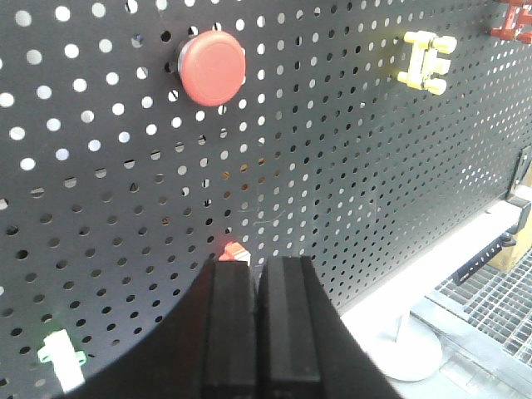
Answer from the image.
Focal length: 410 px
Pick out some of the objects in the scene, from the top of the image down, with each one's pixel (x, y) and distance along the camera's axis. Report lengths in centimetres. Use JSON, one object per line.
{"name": "red plastic bracket", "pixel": [519, 15], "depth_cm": 41.6}
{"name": "yellow plastic bracket", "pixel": [425, 61], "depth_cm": 32.1}
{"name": "red round button", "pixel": [212, 66], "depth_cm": 20.9}
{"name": "black perforated metal panel", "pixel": [115, 187], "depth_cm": 23.2}
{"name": "red and white clip", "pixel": [233, 251], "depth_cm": 30.1}
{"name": "metal wire rack", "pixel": [498, 303], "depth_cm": 135.7}
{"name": "green and white clip", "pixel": [58, 349], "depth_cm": 24.0}
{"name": "white round base", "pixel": [417, 354], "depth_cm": 135.0}

